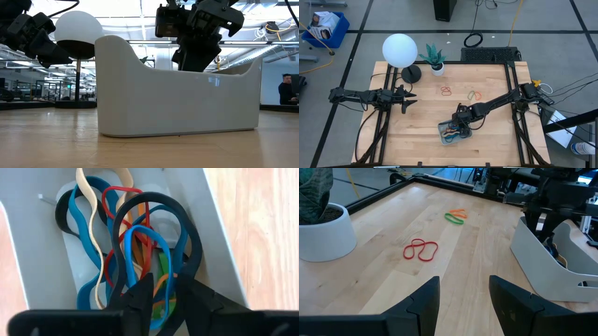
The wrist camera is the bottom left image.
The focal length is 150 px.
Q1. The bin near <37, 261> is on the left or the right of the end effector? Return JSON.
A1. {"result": "left"}

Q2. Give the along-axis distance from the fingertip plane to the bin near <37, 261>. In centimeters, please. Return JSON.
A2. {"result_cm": 2}

